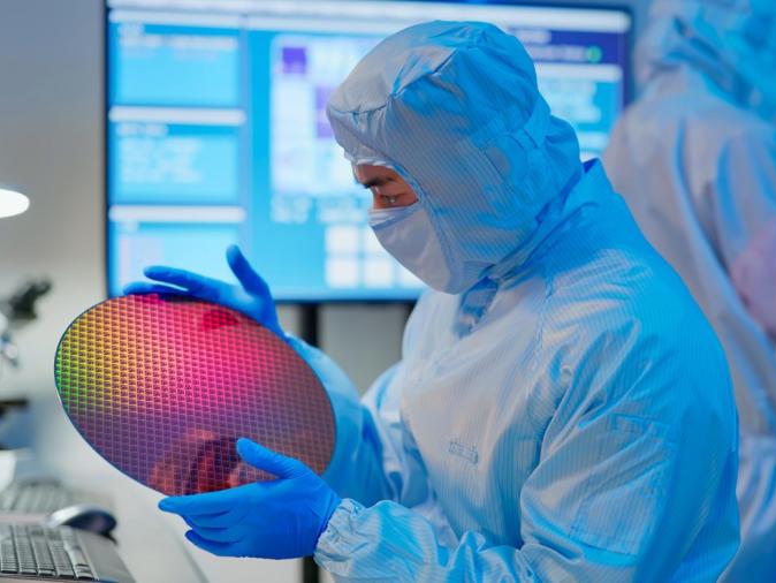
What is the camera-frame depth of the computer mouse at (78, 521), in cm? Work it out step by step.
Edges: (51, 513), (116, 527)
Actual size across the view ≈ 9.6 cm
Apparent size = √((116 - 51)² + (527 - 513)²) = 66 px
Focal length ≈ 1080 px
Distance from the camera = focal length × actual size / apparent size = 1080 × 9.6 / 66 = 157.1 cm
